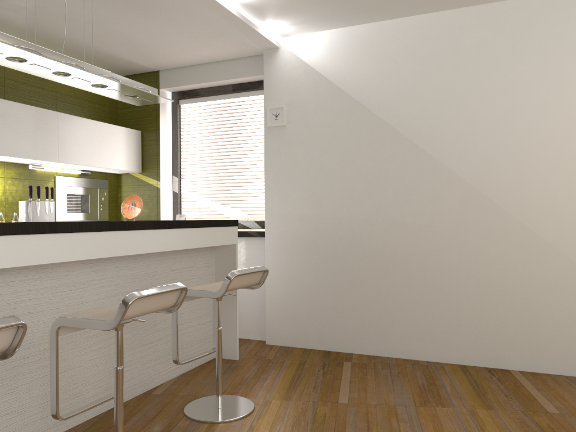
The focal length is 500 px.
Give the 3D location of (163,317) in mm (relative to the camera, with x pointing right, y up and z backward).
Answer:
(-869, -711, -3494)

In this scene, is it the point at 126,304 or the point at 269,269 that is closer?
the point at 126,304

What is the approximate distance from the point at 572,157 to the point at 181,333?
3.09 metres

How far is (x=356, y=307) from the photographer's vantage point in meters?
4.18

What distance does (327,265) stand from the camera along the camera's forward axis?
429 centimetres

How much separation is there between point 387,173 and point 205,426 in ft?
7.79

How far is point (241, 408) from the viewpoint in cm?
297

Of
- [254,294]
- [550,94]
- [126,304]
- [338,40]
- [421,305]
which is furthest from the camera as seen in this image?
[254,294]

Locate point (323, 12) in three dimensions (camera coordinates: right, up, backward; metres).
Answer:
(0.28, 1.59, -3.91)

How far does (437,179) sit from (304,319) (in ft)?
5.38

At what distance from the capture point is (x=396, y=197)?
405 cm

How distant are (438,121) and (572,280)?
1.51 metres

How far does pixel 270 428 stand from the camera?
2.72m

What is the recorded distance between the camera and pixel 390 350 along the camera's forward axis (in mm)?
4066

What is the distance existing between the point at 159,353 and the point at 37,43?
113 inches

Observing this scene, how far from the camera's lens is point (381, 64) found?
410 centimetres

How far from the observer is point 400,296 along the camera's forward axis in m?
4.04

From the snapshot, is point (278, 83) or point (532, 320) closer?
point (532, 320)

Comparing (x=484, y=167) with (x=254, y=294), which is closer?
(x=484, y=167)

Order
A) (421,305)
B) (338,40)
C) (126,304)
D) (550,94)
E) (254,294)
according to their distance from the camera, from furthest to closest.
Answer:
(254,294) → (338,40) → (421,305) → (550,94) → (126,304)

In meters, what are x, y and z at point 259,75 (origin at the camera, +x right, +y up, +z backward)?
(-0.27, 1.32, -4.67)

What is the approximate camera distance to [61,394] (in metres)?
2.69

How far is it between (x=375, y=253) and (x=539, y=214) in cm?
125
